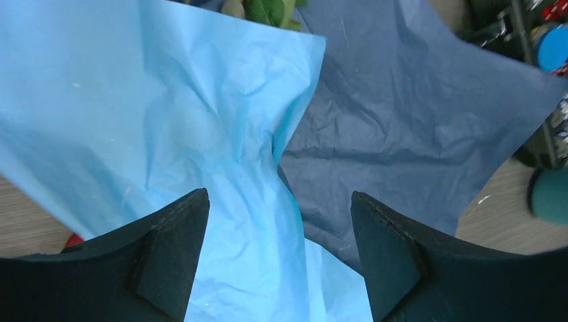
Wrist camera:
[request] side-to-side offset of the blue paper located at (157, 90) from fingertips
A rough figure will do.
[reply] 9 centimetres to the left
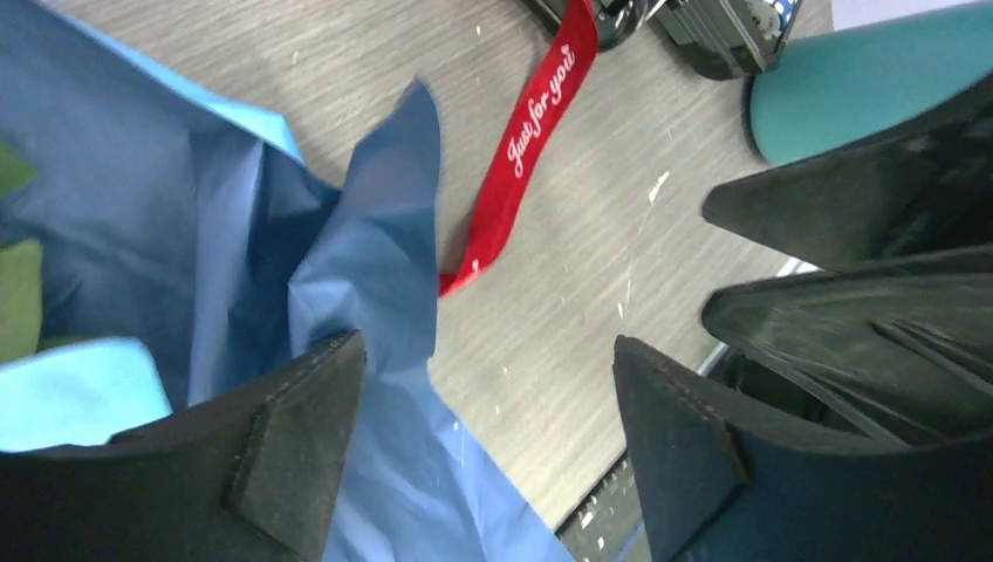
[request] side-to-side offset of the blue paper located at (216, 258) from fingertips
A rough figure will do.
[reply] 10 centimetres to the left
